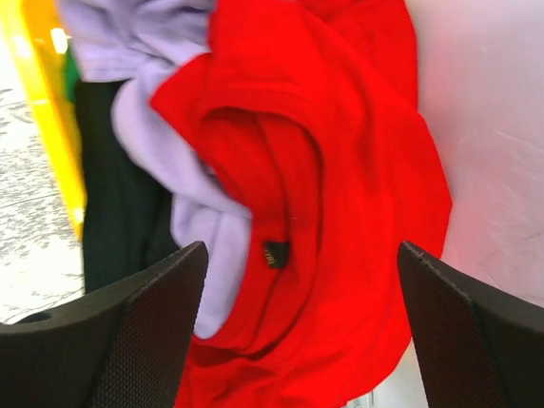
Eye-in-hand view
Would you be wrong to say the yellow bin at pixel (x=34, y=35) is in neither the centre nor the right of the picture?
no

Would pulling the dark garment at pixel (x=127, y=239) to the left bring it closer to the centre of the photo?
no

